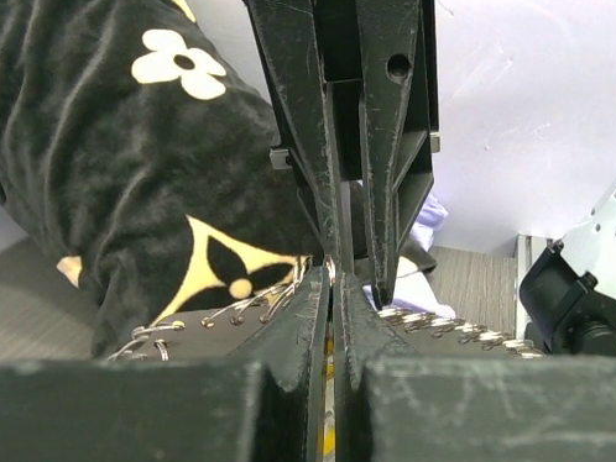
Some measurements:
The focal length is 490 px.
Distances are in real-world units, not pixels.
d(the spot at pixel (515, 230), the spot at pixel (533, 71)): 9.2 inches
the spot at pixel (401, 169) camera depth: 6.9 inches
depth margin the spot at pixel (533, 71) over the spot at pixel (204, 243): 6.1 inches
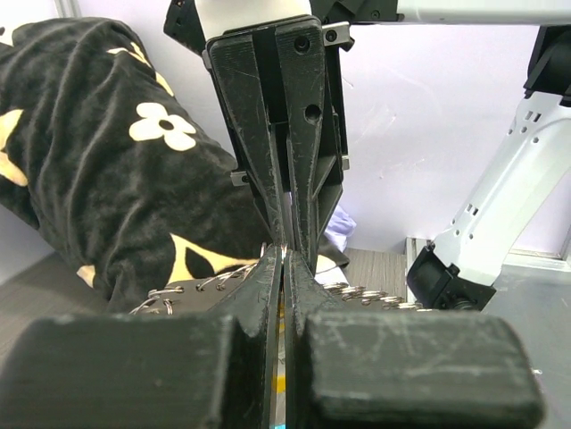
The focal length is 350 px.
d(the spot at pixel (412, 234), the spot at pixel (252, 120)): 25.2 inches
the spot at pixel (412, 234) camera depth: 29.2 inches
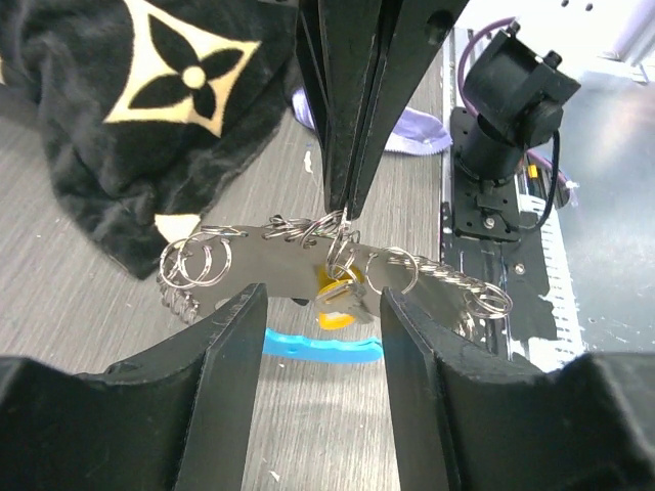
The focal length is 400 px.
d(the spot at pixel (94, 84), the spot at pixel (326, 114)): 10.7 inches
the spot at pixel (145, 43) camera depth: 13.1 inches
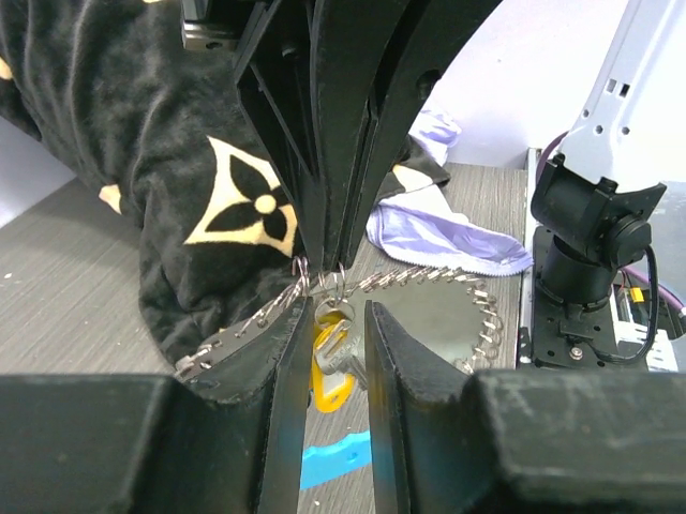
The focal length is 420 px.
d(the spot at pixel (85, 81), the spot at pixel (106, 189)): 4.5 inches
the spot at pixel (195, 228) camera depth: 15.9 inches
